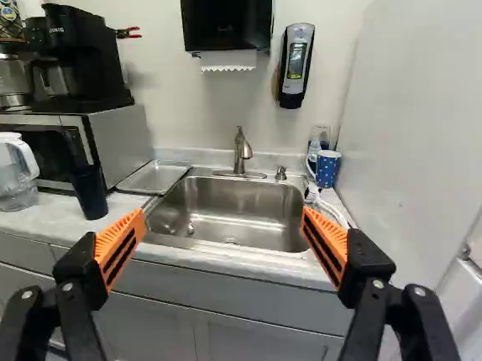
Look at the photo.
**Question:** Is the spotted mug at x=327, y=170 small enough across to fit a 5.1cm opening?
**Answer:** No

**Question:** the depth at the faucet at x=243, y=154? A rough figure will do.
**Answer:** 90cm

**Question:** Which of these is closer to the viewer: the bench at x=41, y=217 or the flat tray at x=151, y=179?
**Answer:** The bench

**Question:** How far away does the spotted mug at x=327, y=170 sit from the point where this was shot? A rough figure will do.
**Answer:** 80cm

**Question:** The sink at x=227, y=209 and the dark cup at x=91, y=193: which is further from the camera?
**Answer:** The sink

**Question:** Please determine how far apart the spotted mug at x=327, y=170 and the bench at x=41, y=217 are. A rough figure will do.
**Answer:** 106cm

